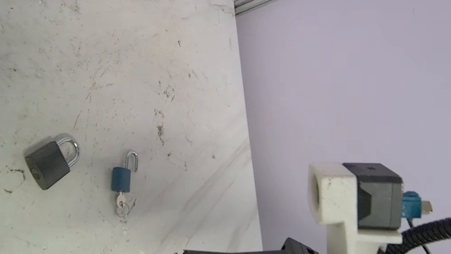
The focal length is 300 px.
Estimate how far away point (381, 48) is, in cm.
67.5
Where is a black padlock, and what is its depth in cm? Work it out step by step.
Position in the image: (49, 165)
Opposite edges: (45, 144), (64, 175)
Apparent size = √((64 − 45)² + (175 − 144)²) = 36 px
Real size ≈ 3.2 cm
Depth = focal length × real size / apparent size = 300 × 3.2 / 36 = 26.7 cm
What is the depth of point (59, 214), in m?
0.284
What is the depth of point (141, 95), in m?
0.417
